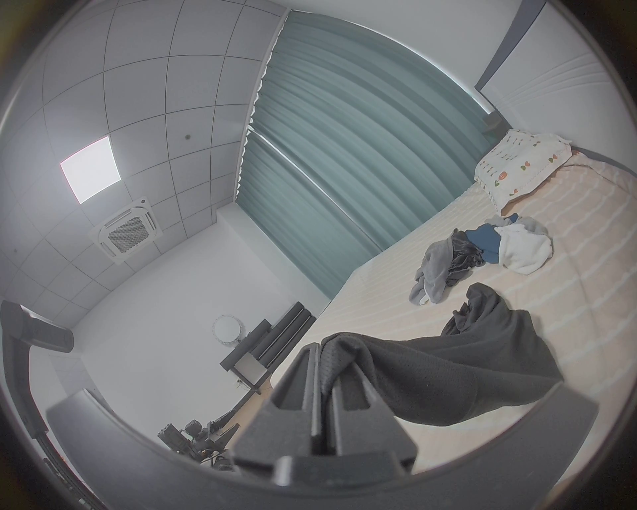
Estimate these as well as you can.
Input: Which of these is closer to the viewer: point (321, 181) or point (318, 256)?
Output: point (321, 181)
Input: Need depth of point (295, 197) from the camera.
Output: ~7.7 feet
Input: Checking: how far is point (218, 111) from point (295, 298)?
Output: ~10.1 feet
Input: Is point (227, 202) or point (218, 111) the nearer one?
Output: point (218, 111)
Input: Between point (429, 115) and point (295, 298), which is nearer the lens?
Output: point (429, 115)
